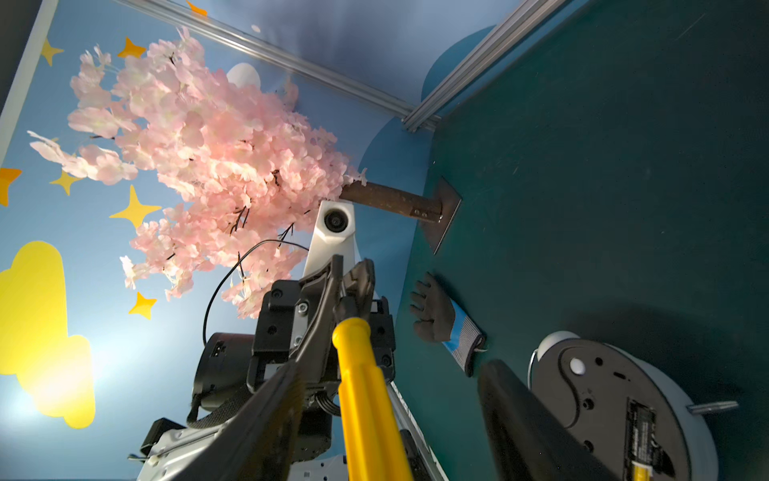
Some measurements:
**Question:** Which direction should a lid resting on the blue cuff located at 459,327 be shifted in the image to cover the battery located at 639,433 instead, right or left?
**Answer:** Right.

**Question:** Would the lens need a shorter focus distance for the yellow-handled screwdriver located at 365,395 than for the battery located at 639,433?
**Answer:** Yes.

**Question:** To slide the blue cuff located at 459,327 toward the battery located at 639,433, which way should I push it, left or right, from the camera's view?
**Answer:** Right.

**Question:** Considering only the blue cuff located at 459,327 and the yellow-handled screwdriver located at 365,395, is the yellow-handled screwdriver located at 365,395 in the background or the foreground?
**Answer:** The foreground.

